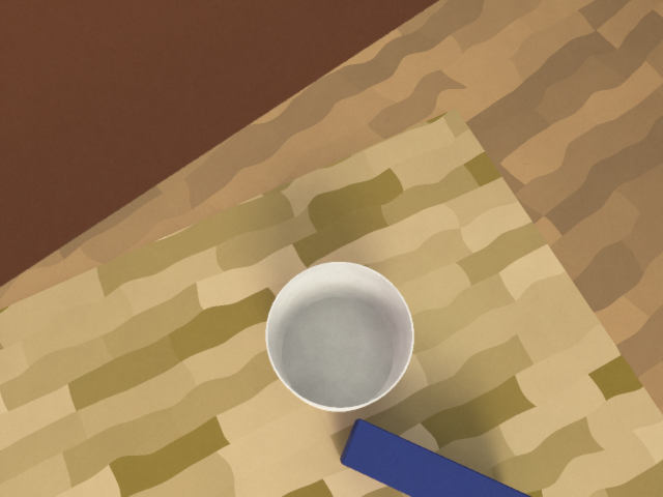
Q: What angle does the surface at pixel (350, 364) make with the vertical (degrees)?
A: 90
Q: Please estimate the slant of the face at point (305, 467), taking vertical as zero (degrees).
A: 90
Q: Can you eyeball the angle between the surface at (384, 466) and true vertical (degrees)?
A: 90
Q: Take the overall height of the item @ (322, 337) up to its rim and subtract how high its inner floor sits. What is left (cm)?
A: 8.3
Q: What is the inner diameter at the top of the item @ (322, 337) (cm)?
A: 8.9
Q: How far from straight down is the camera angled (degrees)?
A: 19
